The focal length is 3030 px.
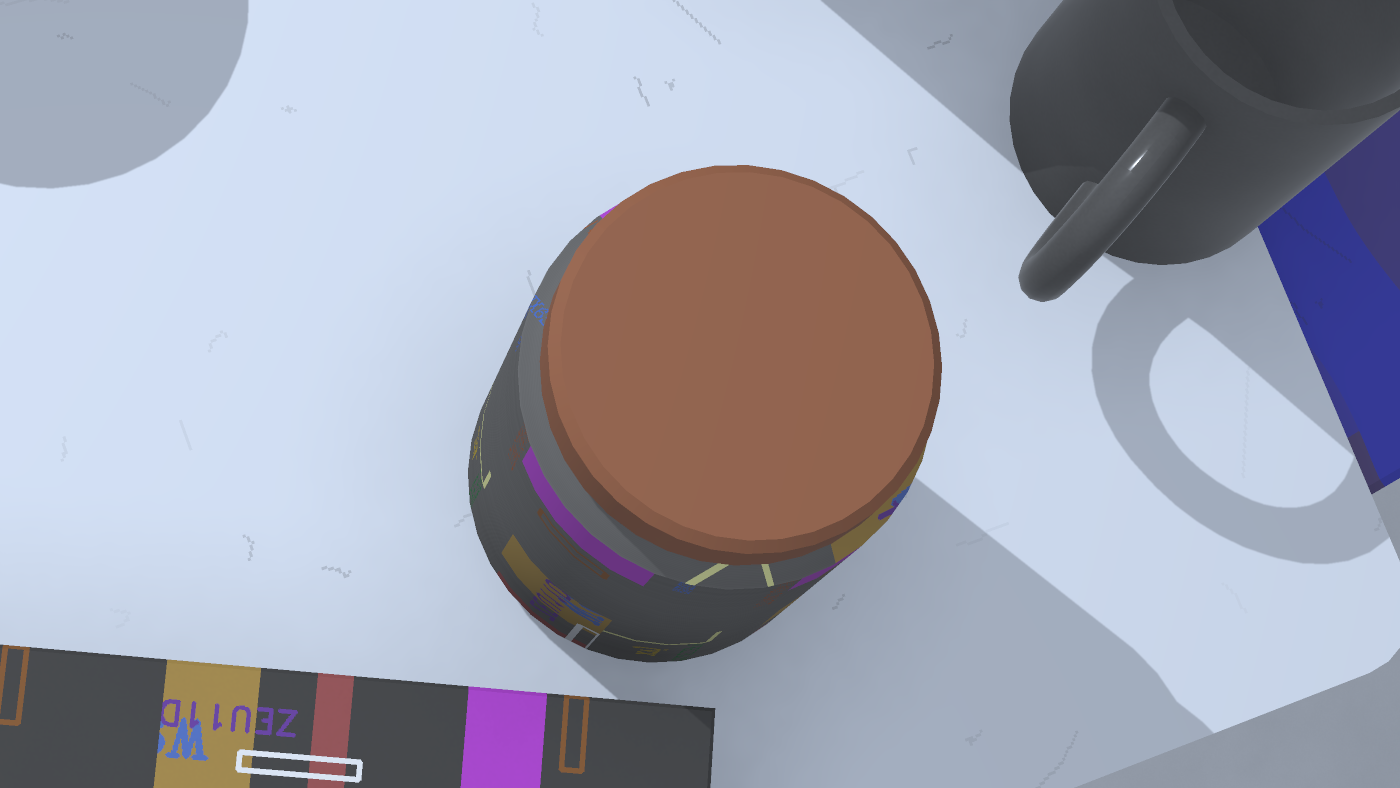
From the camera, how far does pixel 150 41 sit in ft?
2.12

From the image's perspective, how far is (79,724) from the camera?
0.57 metres

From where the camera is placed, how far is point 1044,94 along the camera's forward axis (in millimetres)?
653

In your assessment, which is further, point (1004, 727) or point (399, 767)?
point (1004, 727)

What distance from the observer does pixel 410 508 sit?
0.63m

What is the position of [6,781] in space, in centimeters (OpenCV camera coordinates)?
(-13.1, 7.3, 57.1)

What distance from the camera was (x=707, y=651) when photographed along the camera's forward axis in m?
0.62

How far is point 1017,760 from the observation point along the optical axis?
0.64 metres

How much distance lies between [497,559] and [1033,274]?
123mm

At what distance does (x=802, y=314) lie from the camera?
54.0cm

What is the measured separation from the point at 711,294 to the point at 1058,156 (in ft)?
0.47

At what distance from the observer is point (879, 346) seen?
0.54m

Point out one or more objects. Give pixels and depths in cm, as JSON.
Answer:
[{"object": "jar", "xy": [703, 412], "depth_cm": 53.2}]

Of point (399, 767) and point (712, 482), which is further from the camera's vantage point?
point (399, 767)

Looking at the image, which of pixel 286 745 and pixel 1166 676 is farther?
pixel 1166 676

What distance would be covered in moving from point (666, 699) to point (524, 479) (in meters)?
0.09

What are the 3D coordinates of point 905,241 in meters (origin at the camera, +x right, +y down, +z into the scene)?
(0.045, -0.034, 0.668)

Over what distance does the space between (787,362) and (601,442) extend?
0.04 m
